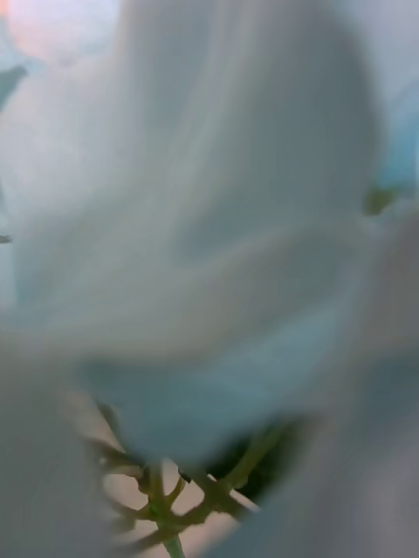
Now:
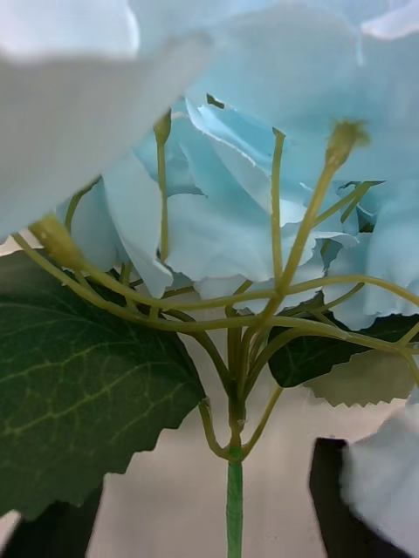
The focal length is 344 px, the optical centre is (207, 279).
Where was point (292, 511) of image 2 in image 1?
out of view
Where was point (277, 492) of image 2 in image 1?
out of view
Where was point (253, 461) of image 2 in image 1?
out of view
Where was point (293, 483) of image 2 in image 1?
out of view
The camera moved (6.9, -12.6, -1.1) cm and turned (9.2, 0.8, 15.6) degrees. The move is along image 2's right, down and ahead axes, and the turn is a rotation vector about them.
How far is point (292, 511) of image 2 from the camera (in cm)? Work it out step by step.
Same point in image 1: out of view, so can't triangulate
Depth by eye ≈ 13.7 cm
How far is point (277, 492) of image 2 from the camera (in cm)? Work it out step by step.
Same point in image 1: out of view, so can't triangulate
Depth by eye ≈ 13.5 cm
